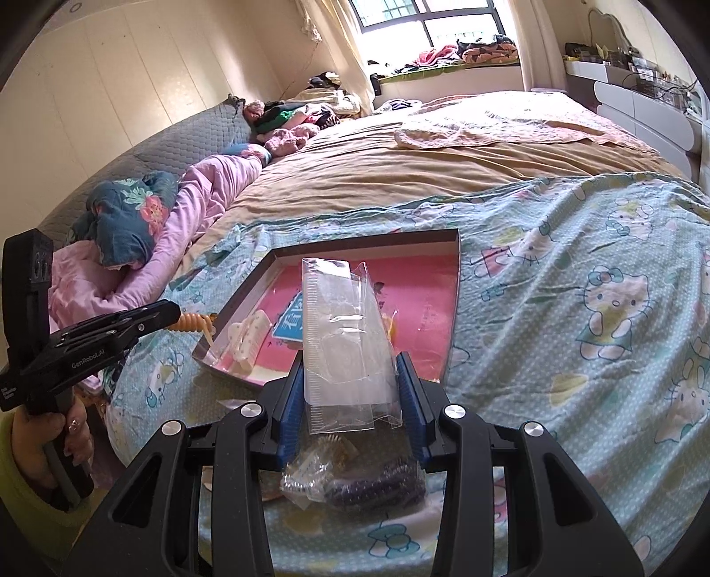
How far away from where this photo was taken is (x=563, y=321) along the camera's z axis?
197mm

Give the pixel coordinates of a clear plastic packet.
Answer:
(344, 333)

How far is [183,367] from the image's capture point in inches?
14.17

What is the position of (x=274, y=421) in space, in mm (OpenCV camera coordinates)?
(-24, 39, 74)

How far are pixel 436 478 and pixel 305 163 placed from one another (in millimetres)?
1127

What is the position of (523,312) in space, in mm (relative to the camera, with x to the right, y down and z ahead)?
(158, 19, 215)

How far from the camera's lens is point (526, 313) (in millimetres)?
214

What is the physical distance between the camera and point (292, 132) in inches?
61.37

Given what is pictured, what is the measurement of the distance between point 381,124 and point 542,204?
42.35 inches

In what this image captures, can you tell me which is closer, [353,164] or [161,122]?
[353,164]

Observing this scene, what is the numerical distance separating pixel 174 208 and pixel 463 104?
4.374 ft

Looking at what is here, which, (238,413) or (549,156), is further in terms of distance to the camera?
(549,156)

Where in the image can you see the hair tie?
[193,322]

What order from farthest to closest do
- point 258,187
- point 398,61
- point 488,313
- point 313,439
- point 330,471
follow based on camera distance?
point 398,61, point 258,187, point 488,313, point 313,439, point 330,471

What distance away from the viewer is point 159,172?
750 millimetres

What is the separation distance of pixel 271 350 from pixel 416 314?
177mm

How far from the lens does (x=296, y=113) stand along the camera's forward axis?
1.698 metres

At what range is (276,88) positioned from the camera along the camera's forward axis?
226.9 cm

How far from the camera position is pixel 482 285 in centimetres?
27.4
